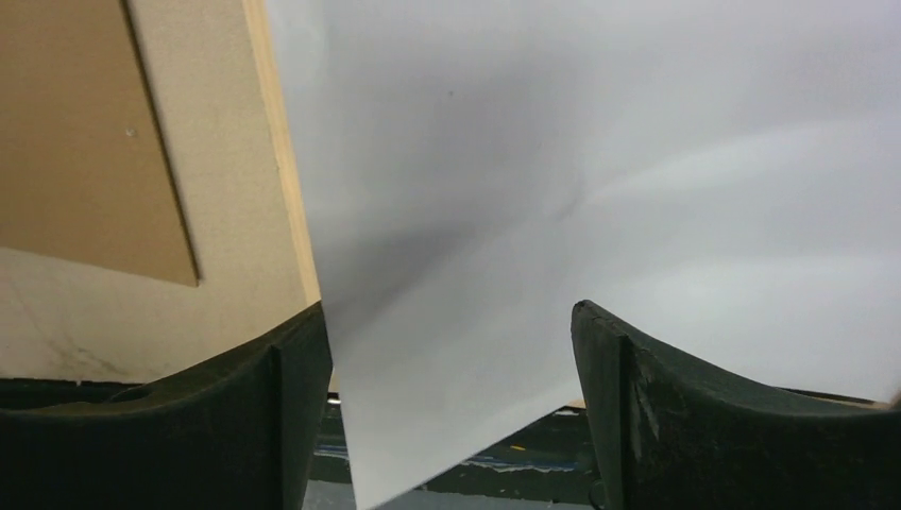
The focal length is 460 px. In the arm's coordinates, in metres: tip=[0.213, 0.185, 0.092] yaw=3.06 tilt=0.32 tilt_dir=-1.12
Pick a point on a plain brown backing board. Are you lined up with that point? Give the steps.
Plain brown backing board: at (88, 199)
Spot straight below the gripper: (480, 210)
Gap right in the picture ≈ -0.220 m
Gap up in the picture ≈ -0.020 m, after correcting for the viewing angle (in raw pixels, the point is above the landing spot)
Picture right, in the arm's axes = (cos(yaw), sin(yaw)) = (cos(3.06), sin(3.06)) = (-0.997, 0.082)
Picture up, in the arm's axes = (-sin(yaw), cos(yaw)) = (-0.082, -0.997)
Move = gap right · picture right + gap up · picture up = -0.220 · (-0.997, 0.082) + (-0.020) · (-0.082, -0.997) = (0.221, 0.002) m
Goal = tip + move = (0.213, 0.185) + (0.221, 0.002) = (0.434, 0.187) m
Distance to move = √(0.221² + 0.002²) = 0.221 m
Lined up (within 0.02 m)? 0.221 ≥ 0.02, so no
